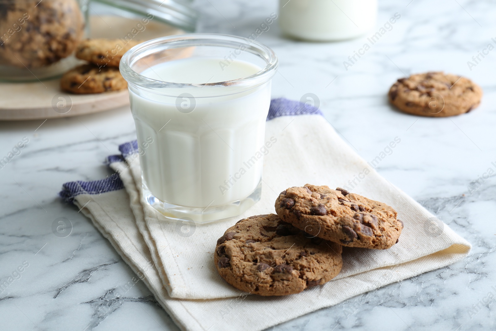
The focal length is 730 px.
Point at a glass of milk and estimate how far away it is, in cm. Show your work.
Location: (200, 121)
Edge pixels: (197, 33), (204, 221)
Size in pixels = √((204 − 197)² + (221 − 33)²) = 188 px
Actual size ≈ 10.2 cm
Depth = focal length × actual size / size in pixels = 730 × 10.2 / 188 = 39.6 cm
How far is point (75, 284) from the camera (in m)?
0.371
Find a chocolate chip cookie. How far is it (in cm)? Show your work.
Location: (274, 257)
Edge pixels: (215, 250), (342, 264)
Size in pixels = √((342 − 215)² + (264 − 250)²) = 128 px
Actual size ≈ 6.3 cm
Depth = focal length × actual size / size in pixels = 730 × 6.3 / 128 = 35.9 cm
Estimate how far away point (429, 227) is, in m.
0.394
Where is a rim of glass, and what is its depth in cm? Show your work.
Location: (198, 42)
Edge pixels: (120, 60), (276, 57)
Size in pixels = √((276 − 120)² + (60 − 57)²) = 156 px
Actual size ≈ 8.7 cm
Depth = focal length × actual size / size in pixels = 730 × 8.7 / 156 = 40.7 cm
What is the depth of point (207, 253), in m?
0.384
